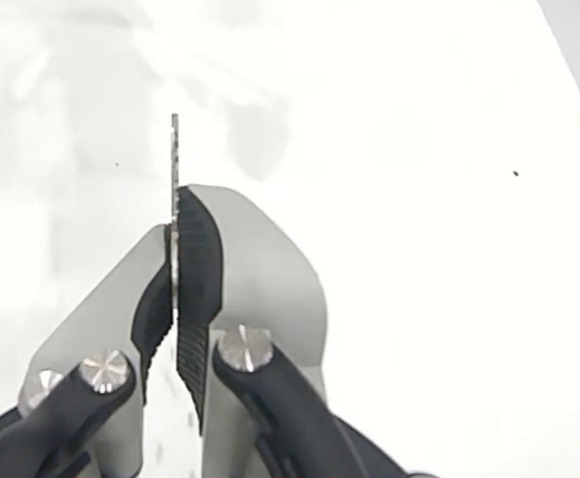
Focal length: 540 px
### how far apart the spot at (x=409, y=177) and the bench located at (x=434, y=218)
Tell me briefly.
From the spot at (x=409, y=177) to the bench located at (x=434, y=218) it is 3.2 centimetres.

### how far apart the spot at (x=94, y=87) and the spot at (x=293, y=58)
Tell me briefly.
From the spot at (x=94, y=87) to the spot at (x=293, y=58) it is 14.7 centimetres.

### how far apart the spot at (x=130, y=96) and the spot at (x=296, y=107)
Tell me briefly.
From the spot at (x=130, y=96) to the spot at (x=296, y=107) it is 11.6 centimetres.

